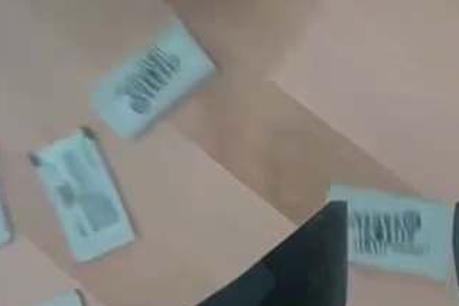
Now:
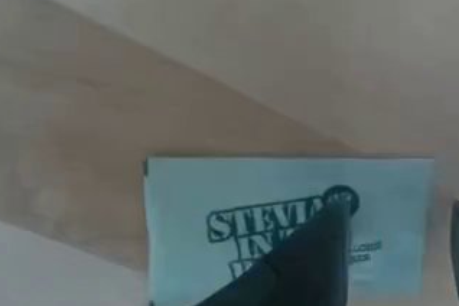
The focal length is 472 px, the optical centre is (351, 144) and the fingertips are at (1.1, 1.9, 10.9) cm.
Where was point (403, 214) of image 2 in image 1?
[441, 231]
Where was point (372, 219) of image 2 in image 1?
[425, 232]
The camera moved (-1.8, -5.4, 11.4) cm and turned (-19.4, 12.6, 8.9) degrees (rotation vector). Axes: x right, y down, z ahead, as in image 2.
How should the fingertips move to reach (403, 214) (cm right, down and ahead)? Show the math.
In image 1: (441, 231)
Lens distortion: small
Without the rotation = (441, 231) rotated by (19.4, -12.6, -8.9) degrees = (335, 63)
Parallax in y = 63 - 214 = -151 px
Pixels from centre = 63 - 144 = -81 px
Depth = (focal length * move down - pixels from centre * move ahead) / parallax = (472 * (-5.4) - (-81) * 11.4) / (-151) = (-2548.8 - (-923.4)) / (-151) = -1625.4 / (-151) = 10.8 cm
Right of the camera = (x - centre x) * depth / focal length = (403 - 351) * 10.8 / 472 = 1.2 cm
Down from the camera = (y - centre y) * depth / focal length = (214 - 144) * 10.8 / 472 = 1.6 cm
From the fingertips = (right, down, depth) - fingertips = (1.2, 1.6, 10.8) - (1.1, 1.9, 10.9) = (0.1, -0.3, -0.1) cm
Is that point where the fingertips would close? yes
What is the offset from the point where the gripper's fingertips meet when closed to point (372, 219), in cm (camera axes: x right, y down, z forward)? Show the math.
In image 1: (425, 232)
Lens distortion: small
Without the rotation = (425, 232) rotated by (19.4, -12.6, -8.9) degrees = (320, 66)
Parallax in y = 66 - 219 = -153 px
Pixels from centre = 66 - 144 = -78 px
Depth = (focal length * move down - pixels from centre * move ahead) / parallax = (472 * (-5.4) - (-78) * 11.4) / (-153) = (-2548.8 - (-889.2)) / (-153) = -1659.6 / (-153) = 10.8 cm
Right of the camera = (x - centre x) * depth / focal length = (372 - 351) * 10.8 / 472 = 0.5 cm
Down from the camera = (y - centre y) * depth / focal length = (219 - 144) * 10.8 / 472 = 1.7 cm
From the fingertips = (right, down, depth) - fingertips = (0.5, 1.7, 10.8) - (1.1, 1.9, 10.9) = (-0.6, -0.2, -0.1) cm
Is that point where the fingertips would close? yes
